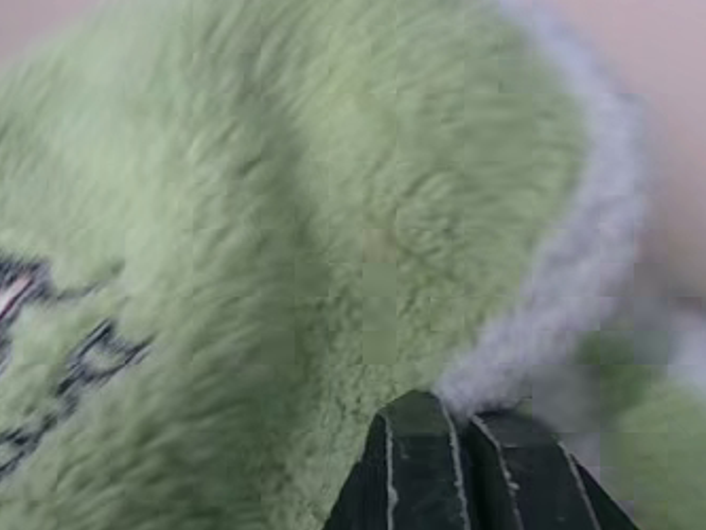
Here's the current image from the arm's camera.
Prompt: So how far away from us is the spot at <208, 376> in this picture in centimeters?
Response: 9.6

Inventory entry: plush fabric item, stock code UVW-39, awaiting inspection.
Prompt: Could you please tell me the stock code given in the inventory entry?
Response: The stock code is UVW-39.

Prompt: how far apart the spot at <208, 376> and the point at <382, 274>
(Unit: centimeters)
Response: 2.5

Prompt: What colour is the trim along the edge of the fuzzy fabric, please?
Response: The trim is a pale greyish white.

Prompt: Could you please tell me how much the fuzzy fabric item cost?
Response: I can't tell what the fuzzy fabric item cost from the photo.

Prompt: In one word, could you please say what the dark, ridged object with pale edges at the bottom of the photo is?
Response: Gripper

